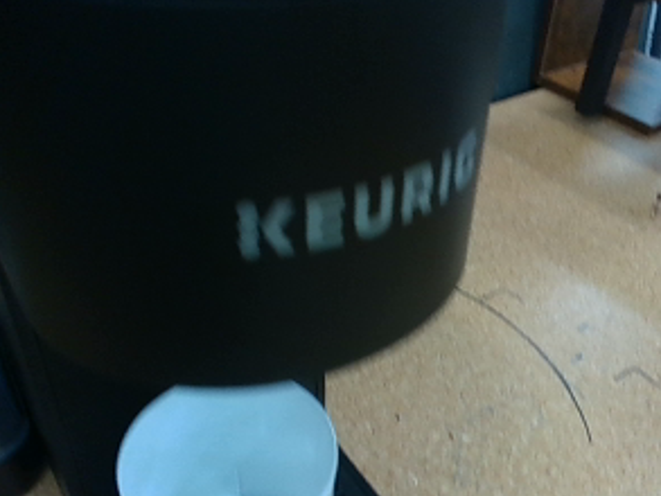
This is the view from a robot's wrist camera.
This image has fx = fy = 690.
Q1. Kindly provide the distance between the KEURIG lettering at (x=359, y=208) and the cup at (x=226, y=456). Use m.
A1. 0.193 meters.

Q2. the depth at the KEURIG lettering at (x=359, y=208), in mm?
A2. 124 millimeters.

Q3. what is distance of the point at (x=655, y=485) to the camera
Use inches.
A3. 14.1 inches.

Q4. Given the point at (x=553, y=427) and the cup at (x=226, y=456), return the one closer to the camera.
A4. The cup at (x=226, y=456).

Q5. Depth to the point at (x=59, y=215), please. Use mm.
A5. 123 millimeters.

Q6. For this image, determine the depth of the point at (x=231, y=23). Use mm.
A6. 99 millimeters.

